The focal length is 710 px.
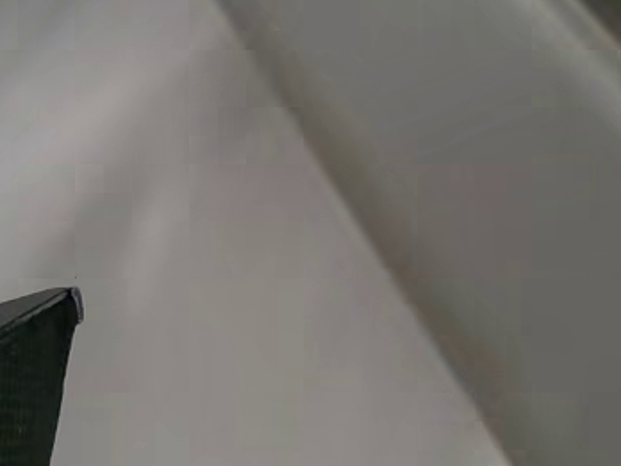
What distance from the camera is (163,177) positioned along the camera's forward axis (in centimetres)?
18.5

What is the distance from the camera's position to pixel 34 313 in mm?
83

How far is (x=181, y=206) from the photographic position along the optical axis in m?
0.181

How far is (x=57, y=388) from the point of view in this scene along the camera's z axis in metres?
0.091

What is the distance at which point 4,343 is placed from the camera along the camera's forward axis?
7.3 centimetres
